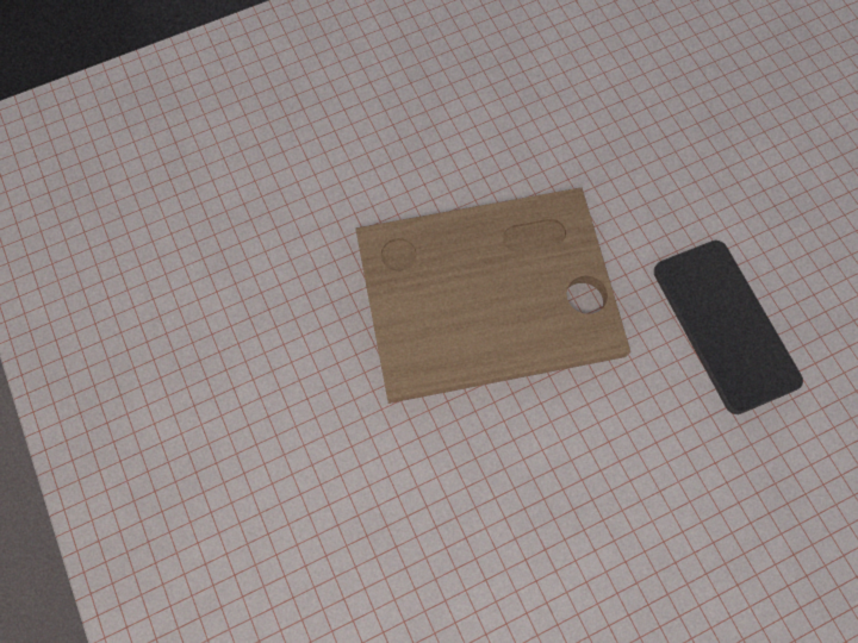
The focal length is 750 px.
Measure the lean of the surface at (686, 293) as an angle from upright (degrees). roughly 90 degrees
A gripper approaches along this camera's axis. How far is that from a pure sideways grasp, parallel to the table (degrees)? roughly 72 degrees
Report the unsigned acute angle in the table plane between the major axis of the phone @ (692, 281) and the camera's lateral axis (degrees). roughly 68 degrees
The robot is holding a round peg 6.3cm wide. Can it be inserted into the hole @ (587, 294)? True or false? false
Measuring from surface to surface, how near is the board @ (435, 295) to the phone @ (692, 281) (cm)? roughly 4.5cm
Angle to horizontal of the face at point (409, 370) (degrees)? roughly 0 degrees
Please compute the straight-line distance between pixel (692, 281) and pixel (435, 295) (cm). roughly 22.4cm
